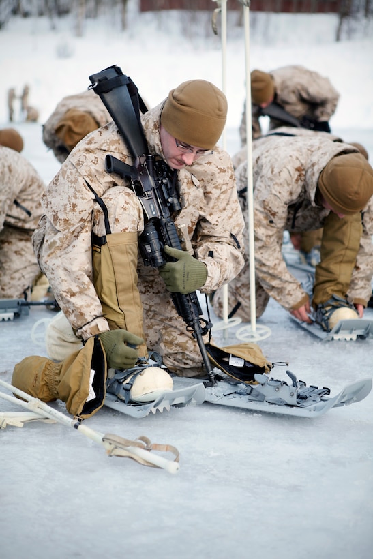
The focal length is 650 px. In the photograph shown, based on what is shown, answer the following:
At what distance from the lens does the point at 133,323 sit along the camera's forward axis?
2627mm

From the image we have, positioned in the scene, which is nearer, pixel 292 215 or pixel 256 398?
pixel 256 398

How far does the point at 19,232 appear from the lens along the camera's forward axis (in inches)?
183

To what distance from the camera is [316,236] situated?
6176 millimetres

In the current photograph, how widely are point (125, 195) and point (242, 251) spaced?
726mm

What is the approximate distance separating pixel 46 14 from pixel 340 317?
1889 centimetres

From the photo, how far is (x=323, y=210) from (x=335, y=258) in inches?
12.3

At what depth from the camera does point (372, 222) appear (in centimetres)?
402

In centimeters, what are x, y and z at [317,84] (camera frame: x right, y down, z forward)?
(123, -184, 612)

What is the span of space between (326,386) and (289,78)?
389 cm

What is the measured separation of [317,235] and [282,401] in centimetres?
380

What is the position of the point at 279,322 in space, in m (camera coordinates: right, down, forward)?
(0.61, 0.28, 4.25)

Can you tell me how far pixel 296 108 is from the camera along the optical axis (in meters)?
6.08

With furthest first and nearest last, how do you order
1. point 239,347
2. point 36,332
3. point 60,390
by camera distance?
point 36,332 → point 239,347 → point 60,390

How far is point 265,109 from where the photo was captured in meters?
5.97

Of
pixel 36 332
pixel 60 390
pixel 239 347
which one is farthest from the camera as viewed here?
pixel 36 332

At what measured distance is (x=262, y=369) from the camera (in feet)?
9.53

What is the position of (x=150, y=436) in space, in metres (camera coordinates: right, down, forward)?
(-0.13, 0.57, 2.36)

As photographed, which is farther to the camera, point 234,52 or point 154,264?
point 234,52

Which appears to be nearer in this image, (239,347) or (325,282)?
(239,347)

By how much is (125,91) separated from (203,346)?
1147 mm

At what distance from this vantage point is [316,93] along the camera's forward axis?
6.06 metres

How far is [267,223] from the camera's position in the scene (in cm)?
385
